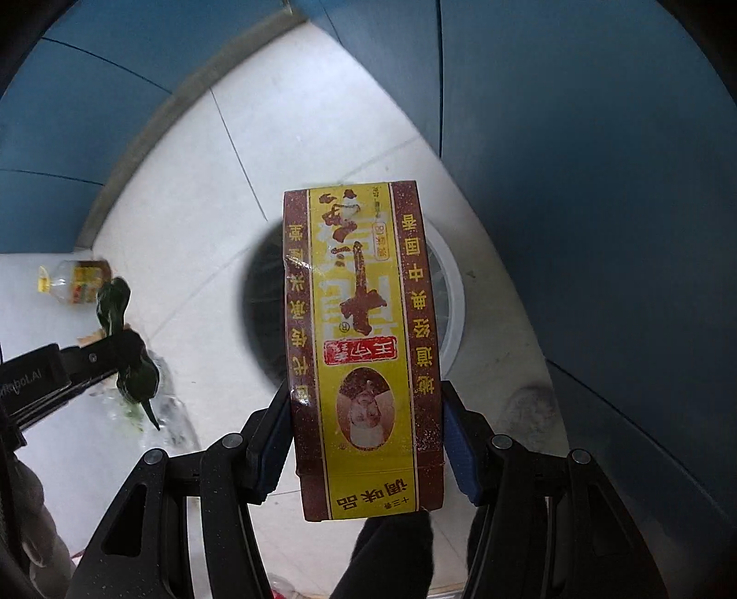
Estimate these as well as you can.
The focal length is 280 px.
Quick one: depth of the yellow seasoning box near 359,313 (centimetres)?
10.1 centimetres
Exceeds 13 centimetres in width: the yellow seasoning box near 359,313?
no
